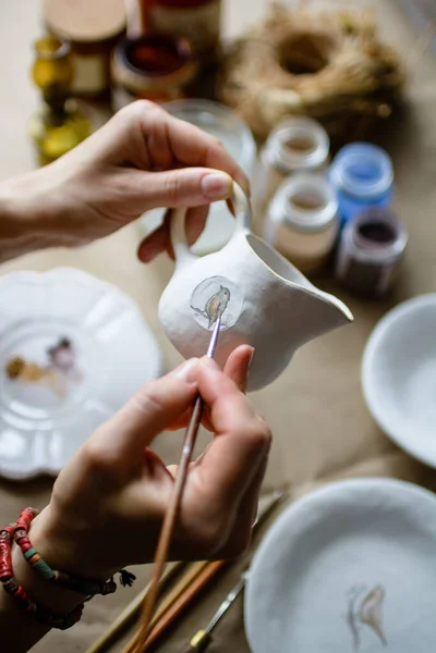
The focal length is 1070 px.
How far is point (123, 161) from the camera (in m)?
0.648
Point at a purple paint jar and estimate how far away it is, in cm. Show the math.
Location: (371, 251)
Opposite edges: (359, 293), (384, 207)
Size in the image = √((384 − 359)² + (293 − 207)²) = 90 px
Physical size ≈ 6.3 cm
Distance = focal length × physical size / size in the image = 1070 × 6.3 / 90 = 74.9 cm
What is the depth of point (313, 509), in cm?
65.0
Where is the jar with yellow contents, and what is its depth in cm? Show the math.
Location: (56, 102)
Opposite edges: (51, 36), (58, 157)
Size in the image = √((58 − 51)² + (157 − 36)²) = 121 px
Physical size ≈ 9.0 cm
Distance = focal length × physical size / size in the image = 1070 × 9.0 / 121 = 79.6 cm
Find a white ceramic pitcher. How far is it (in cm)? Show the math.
Location: (244, 300)
Opposite edges: (177, 268), (327, 331)
Size in the image = √((327 − 177)² + (331 − 268)²) = 163 px
Physical size ≈ 8.7 cm
Distance = focal length × physical size / size in the image = 1070 × 8.7 / 163 = 57.1 cm
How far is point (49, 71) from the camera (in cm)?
77.0
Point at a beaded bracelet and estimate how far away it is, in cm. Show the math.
Location: (62, 575)
Opposite edges: (14, 534), (112, 593)
Size in the image = √((112 − 14)² + (593 − 534)²) = 114 px
Physical size ≈ 5.8 cm
Distance = focal length × physical size / size in the image = 1070 × 5.8 / 114 = 54.4 cm
